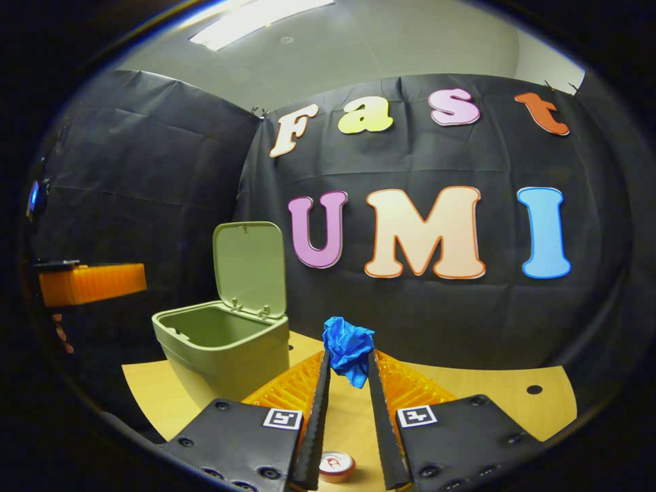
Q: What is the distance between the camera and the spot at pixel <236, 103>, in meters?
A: Somewhere near 1.028 m.
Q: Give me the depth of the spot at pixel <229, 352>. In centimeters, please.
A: It's 25.2 cm away.
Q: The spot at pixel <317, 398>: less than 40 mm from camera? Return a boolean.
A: false
